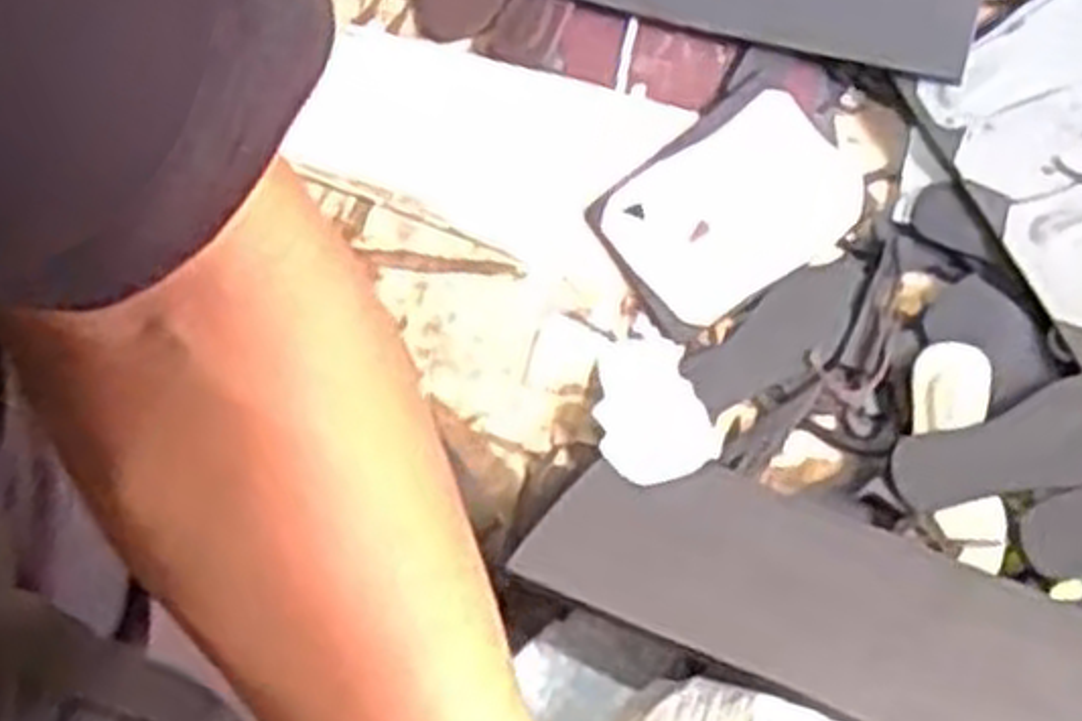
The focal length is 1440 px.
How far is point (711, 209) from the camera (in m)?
1.450
